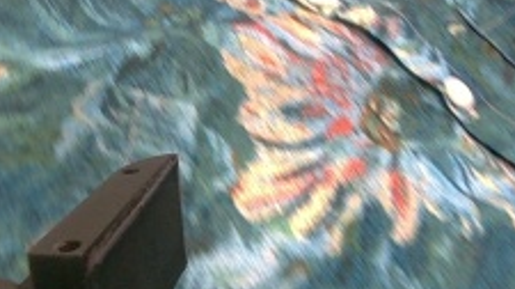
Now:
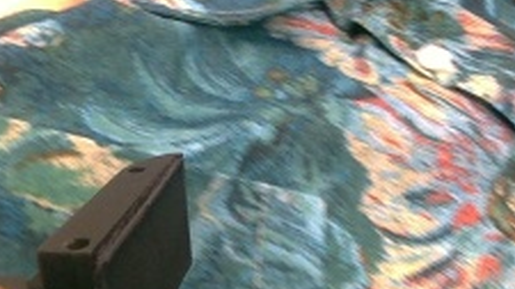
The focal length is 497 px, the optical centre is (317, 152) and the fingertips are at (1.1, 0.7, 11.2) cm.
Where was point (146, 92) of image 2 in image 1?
[39, 22]
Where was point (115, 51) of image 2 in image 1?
out of view
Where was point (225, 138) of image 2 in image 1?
[103, 53]
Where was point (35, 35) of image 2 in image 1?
out of view
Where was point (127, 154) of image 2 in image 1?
[3, 62]
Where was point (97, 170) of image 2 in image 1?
out of view
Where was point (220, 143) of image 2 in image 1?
[99, 57]
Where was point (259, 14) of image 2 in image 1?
out of view
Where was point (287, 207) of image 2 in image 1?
[159, 112]
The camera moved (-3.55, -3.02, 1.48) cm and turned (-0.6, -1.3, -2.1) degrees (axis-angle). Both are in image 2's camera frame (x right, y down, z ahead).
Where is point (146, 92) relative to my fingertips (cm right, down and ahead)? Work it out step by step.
Match in image 1: (39, 22)
Lens distortion: small
Corrected for the turn = (39, 22) rotated by (0.6, 1.3, 2.1) degrees = (58, 8)
Parallax in x = 58 − 146 = -88 px
Pixels from centre = 58 − 317 = -259 px
Depth = (focal length × move right − pixels from centre × move ahead) / parallax = (497 × (-3.55) − (-259) × 1.48) / (-88) = (-1764.35 − (-383.32)) / (-88) = -1381.03 / (-88) = 15.7 cm
Right of the camera = (x − centre x) × depth / focal length = (146 − 317) × 15.7 / 497 = -5.4 cm
Down from the camera = (y − centre y) × depth / focal length = (92 − 152) × 15.7 / 497 = -1.9 cm
Offset = (right, down, depth) − fingertips = (-5.4, -1.9, 15.7) − (1.1, 0.7, 11.2) = (-6.5, -2.6, 4.5) cm
Between the fingers? no
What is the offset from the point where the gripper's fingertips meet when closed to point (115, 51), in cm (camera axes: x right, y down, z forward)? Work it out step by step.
Match in image 1: out of view, so can't triangulate
Depth by eye ≈ 14.7 cm
Right of the camera = (x − centre x) × depth / focal length = (115 − 317) × 14.7 / 497 = -6.0 cm
Down from the camera = (y − centre y) × depth / focal length = (51 − 152) × 14.7 / 497 = -3.0 cm
Offset = (right, down, depth) − fingertips = (-6.0, -3.0, 14.7) − (1.1, 0.7, 11.2) = (-7.1, -3.7, 3.5) cm
Between the fingers? no
